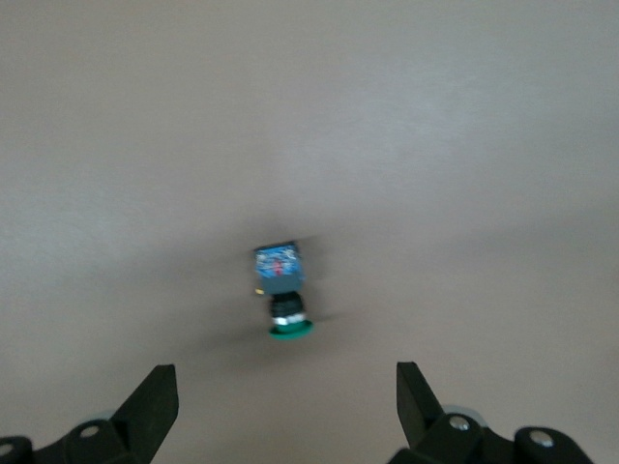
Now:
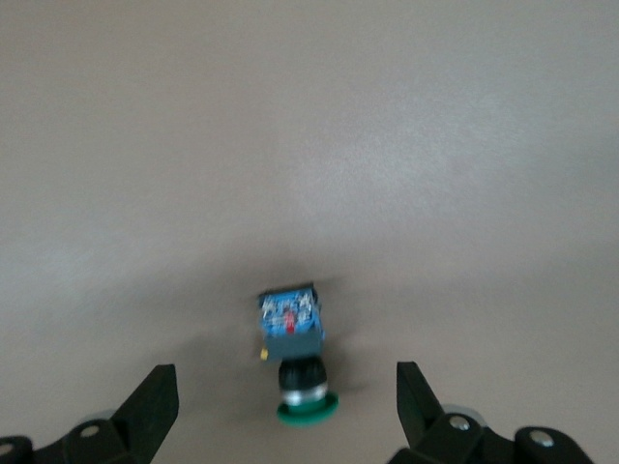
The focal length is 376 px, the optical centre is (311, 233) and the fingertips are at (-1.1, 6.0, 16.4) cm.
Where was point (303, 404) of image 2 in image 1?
[287, 324]
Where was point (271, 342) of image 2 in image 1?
[265, 282]
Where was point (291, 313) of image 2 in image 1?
[279, 263]
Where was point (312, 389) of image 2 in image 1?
[294, 314]
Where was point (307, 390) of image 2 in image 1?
[290, 314]
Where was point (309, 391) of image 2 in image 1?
[292, 315]
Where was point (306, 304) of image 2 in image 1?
[290, 256]
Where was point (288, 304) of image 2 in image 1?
[276, 257]
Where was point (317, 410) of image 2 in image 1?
[298, 329]
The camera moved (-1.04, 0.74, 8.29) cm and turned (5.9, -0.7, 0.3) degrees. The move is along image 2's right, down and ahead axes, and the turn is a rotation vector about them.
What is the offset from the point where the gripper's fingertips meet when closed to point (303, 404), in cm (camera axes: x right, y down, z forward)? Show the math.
Match in image 1: (287, 324)
Lens distortion: small
With the camera's turn undone = (287, 324) rotated by (-5.9, 0.7, -0.3) degrees = (292, 366)
Disparity in y = 366 - 404 = -38 px
Pixels from centre = 366 - 233 = 133 px
Depth = (focal length · move down - pixels from centre · move ahead) / disparity = (376 · 0.74 - 133 · 8.29) / (-38) = (278.24 - 1102.57) / (-38) = -824.33 / (-38) = 21.7 cm
Right of the camera = (x - centre x) · depth / focal length = (303 - 311) · 21.7 / 376 = -0.5 cm
Down from the camera = (y - centre y) · depth / focal length = (404 - 233) · 21.7 / 376 = 9.9 cm
Offset = (right, down, depth) - fingertips = (-0.5, 9.9, 21.7) - (-1.1, 6.0, 16.4) = (0.6, 3.9, 5.3) cm
Between the fingers? no
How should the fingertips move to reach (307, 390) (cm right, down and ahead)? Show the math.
Match in image 1: (290, 314)
Lens distortion: small
With the camera's turn undone = (290, 314) rotated by (-5.9, 0.7, -0.3) degrees = (295, 356)
Disparity in y = 356 - 390 = -34 px
Pixels from centre = 356 - 233 = 123 px
Depth = (focal length · move down - pixels from centre · move ahead) / disparity = (376 · 0.74 - 123 · 8.29) / (-34) = (278.24 - 1019.67) / (-34) = -741.43 / (-34) = 21.8 cm
Right of the camera = (x - centre x) · depth / focal length = (307 - 311) · 21.8 / 376 = -0.2 cm
Down from the camera = (y - centre y) · depth / focal length = (390 - 233) · 21.8 / 376 = 9.1 cm
Offset = (right, down, depth) - fingertips = (-0.2, 9.1, 21.8) - (-1.1, 6.0, 16.4) = (0.9, 3.1, 5.4) cm
Between the fingers? no
